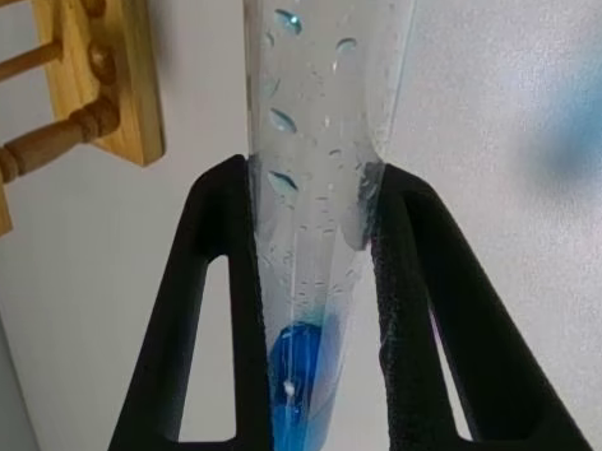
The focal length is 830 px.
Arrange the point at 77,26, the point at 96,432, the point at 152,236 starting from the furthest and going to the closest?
the point at 96,432 → the point at 152,236 → the point at 77,26

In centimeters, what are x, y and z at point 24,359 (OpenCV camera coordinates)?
(-21.0, 10.2, 61.2)

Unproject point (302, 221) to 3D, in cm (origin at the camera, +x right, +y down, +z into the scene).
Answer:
(0.0, -0.1, 12.2)

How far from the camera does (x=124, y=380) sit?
0.502m

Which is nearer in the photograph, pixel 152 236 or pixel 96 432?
pixel 152 236

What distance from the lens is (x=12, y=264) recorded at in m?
0.539

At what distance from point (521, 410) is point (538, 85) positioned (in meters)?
0.154

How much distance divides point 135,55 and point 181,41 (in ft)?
0.071

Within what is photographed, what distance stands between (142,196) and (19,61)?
8.6cm

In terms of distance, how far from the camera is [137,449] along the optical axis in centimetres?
8.2

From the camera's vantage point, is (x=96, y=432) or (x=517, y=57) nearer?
(x=517, y=57)

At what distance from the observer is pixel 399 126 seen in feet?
0.868

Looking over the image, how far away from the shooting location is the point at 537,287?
257 millimetres

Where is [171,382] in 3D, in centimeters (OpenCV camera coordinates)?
(-1.5, 1.8, 9.2)

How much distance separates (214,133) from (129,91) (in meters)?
0.040

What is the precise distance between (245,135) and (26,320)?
1.064ft

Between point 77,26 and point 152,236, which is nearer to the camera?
point 77,26

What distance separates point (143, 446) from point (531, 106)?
17.6 cm

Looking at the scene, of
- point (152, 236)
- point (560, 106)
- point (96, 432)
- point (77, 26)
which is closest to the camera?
point (560, 106)

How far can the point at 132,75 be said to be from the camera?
1.075 ft

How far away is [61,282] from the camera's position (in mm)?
496

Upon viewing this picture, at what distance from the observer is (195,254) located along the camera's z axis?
0.377 feet

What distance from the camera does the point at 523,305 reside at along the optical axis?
0.867 ft
